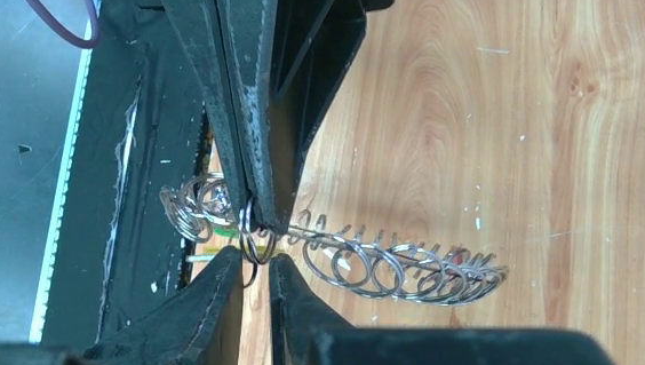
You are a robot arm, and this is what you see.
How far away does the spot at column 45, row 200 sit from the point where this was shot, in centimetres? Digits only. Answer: 41.3
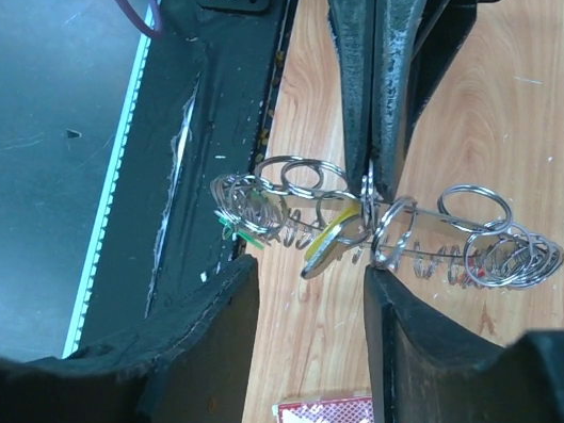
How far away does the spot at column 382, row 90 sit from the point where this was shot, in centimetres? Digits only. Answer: 11.1
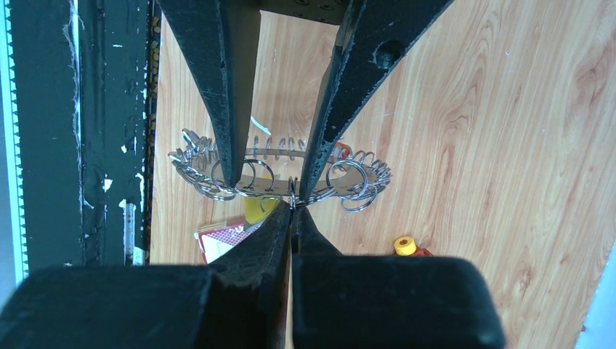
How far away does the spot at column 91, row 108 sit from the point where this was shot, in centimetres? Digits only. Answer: 32.0
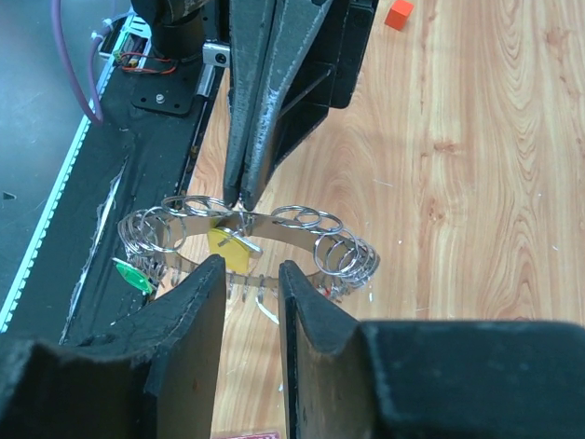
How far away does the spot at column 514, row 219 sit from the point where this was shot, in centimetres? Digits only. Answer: 46.5
